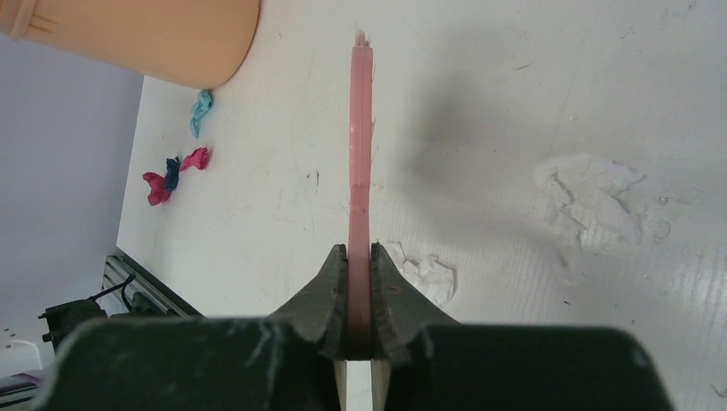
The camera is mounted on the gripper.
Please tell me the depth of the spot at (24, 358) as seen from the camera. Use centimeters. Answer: 51.7 centimetres.
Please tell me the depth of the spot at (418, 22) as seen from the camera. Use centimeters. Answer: 34.4 centimetres.
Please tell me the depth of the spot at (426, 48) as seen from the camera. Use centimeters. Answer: 33.6 centimetres.
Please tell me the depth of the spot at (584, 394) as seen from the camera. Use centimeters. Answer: 3.0 centimetres.
